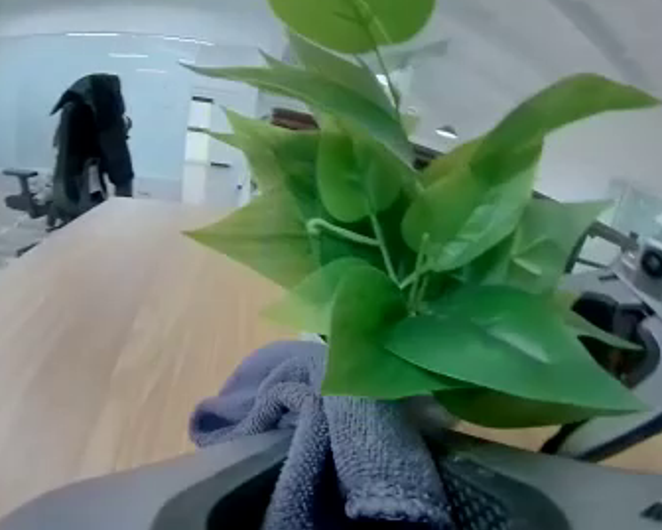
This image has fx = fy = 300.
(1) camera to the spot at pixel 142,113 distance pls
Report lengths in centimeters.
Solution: 397.2
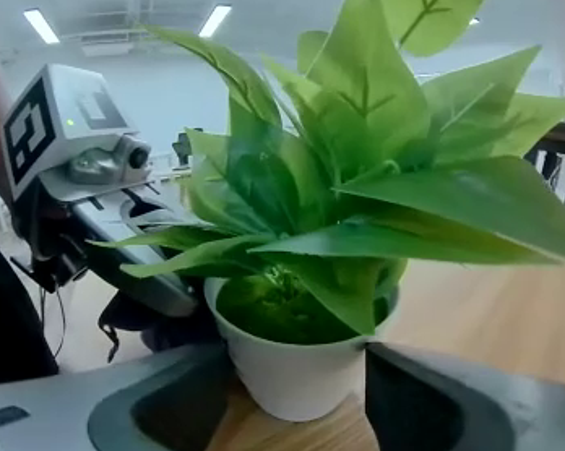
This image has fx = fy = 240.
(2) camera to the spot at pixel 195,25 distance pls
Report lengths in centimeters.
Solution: 364.6
